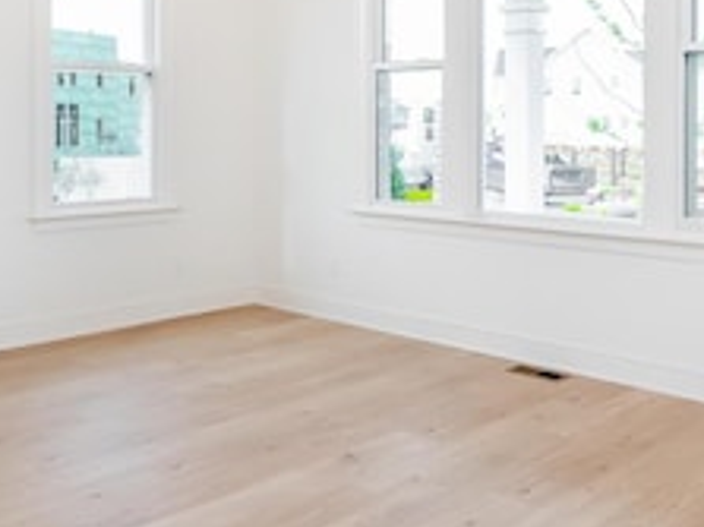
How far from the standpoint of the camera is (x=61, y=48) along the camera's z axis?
5212 millimetres

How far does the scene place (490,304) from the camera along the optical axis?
5066 millimetres

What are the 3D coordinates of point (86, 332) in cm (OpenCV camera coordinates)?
(-158, 39, 543)

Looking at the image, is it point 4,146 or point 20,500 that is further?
point 4,146

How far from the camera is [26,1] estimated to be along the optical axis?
16.2 feet

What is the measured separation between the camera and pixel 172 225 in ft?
19.2

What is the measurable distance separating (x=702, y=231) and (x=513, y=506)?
5.88 ft

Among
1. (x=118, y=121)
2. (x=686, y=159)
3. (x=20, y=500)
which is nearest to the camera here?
(x=20, y=500)

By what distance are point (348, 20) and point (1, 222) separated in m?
2.39

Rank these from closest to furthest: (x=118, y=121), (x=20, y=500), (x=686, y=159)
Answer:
1. (x=20, y=500)
2. (x=686, y=159)
3. (x=118, y=121)

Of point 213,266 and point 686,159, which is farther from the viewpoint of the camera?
point 213,266

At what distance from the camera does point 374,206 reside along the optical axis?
5.59 metres

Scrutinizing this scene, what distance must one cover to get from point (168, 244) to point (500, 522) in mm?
3389

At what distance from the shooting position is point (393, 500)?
3.19 meters

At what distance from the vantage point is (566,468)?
3.48 metres

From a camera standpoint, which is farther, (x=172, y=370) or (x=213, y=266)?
(x=213, y=266)

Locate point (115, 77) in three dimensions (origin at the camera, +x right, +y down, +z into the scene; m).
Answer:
(-1.49, -1.18, 5.53)

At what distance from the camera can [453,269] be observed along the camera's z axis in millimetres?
5232

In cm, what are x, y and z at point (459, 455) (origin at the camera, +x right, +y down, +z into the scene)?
(40, 71, 360)

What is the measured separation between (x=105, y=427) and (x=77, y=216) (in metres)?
1.84

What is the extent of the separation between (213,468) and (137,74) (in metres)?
3.00

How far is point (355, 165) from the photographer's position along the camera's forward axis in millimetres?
5692

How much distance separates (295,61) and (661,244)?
9.04 feet
